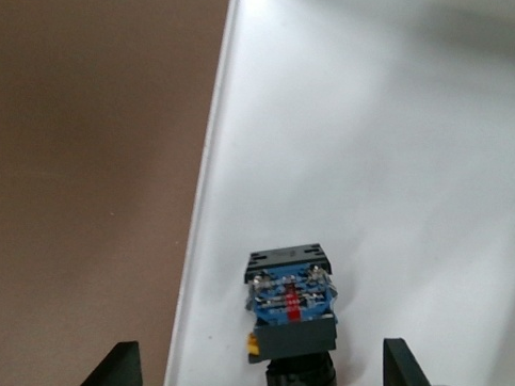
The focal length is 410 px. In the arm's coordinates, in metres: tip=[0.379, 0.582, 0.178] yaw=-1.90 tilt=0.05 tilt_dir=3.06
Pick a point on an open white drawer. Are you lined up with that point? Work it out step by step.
Open white drawer: at (404, 153)
Where the gripper would land: (263, 329)
Offset right in the image ≈ 0.075 m
Offset up in the image ≈ 0.072 m
Image right, in the arm's axes = (cos(yaw), sin(yaw)) = (cos(-1.90), sin(-1.90)) = (-0.323, -0.946)
Image up, in the arm's axes = (-sin(yaw), cos(yaw)) = (0.946, -0.323)
Move = offset right × image right + offset up × image up = 0.075 × (-0.323, -0.946) + 0.072 × (0.946, -0.323) = (0.044, -0.094) m
Target = tip + move = (0.379, 0.582) + (0.044, -0.094) = (0.423, 0.488) m
Distance to move = √(0.044² + (-0.094)²) = 0.104 m
Lined up (within 0.02 m)? 0.104 ≥ 0.02, so no
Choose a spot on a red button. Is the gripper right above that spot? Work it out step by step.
Red button: at (292, 328)
Where the gripper would land: (263, 329)
Offset right in the image ≈ 0.013 m
Offset up in the image ≈ 0.000 m
Image right, in the arm's axes = (cos(yaw), sin(yaw)) = (cos(-1.90), sin(-1.90)) = (-0.323, -0.946)
Image up, in the arm's axes = (-sin(yaw), cos(yaw)) = (0.946, -0.323)
Move = offset right × image right + offset up × image up = 0.013 × (-0.323, -0.946) + 0.000 × (0.946, -0.323) = (-0.004, -0.012) m
Target = tip + move = (0.379, 0.582) + (-0.004, -0.012) = (0.375, 0.570) m
Distance to move = √((-0.004)² + (-0.012)²) = 0.013 m
Lined up (within 0.02 m)? 0.013 < 0.02, so yes
